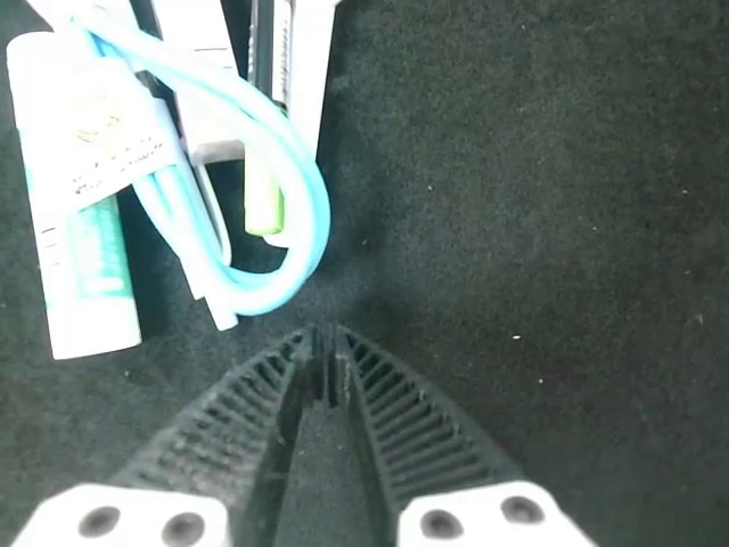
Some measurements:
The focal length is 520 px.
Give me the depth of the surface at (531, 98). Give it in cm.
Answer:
16.1 centimetres
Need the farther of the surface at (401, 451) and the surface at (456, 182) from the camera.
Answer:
The surface at (456, 182)
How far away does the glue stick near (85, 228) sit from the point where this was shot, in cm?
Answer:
14.6 centimetres
